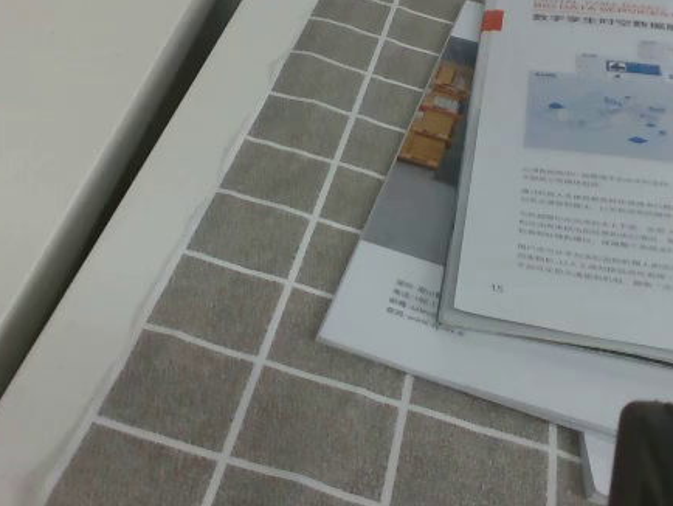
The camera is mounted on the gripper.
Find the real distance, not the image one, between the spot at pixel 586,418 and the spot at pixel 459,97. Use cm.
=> ~19.1 centimeters
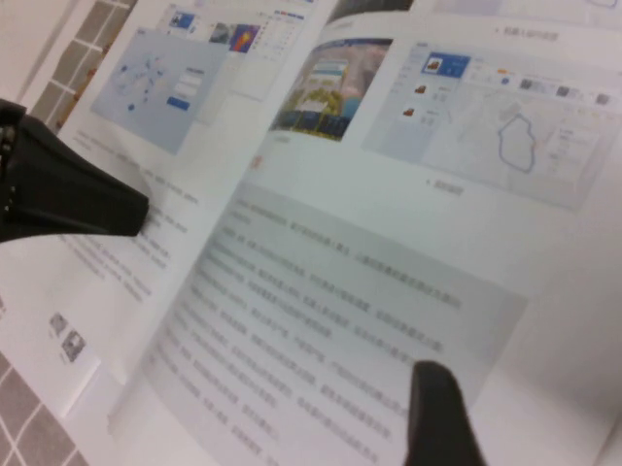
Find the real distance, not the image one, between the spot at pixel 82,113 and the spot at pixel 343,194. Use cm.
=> ~26.4 centimeters
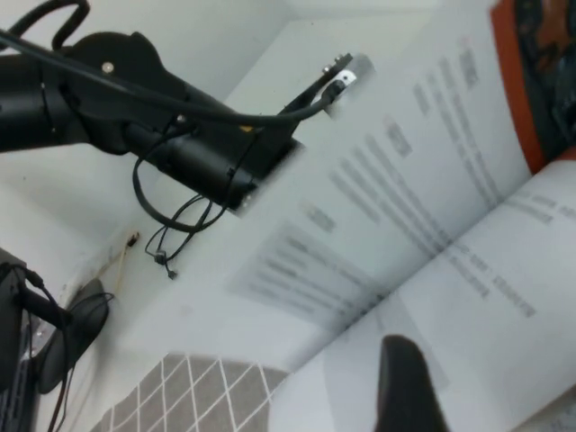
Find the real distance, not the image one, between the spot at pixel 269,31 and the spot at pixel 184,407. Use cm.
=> ~69.2 centimeters
